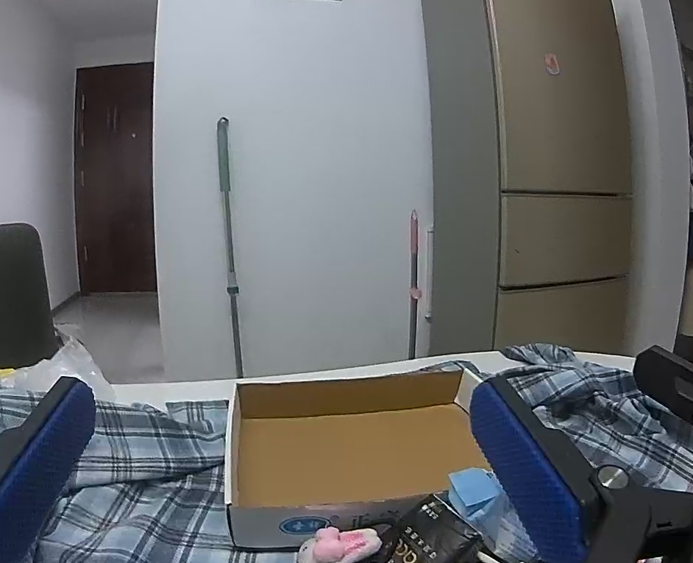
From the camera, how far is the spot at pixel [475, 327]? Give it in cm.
From the lens, the spot at pixel [475, 327] is about 131.0 cm away.
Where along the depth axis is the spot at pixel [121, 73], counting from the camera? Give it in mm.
The depth of the spot at pixel [121, 73] is 3439 mm.
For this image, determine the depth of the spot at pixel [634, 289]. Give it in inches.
The range from the camera to the spot at pixel [634, 289] is 58.0 in.
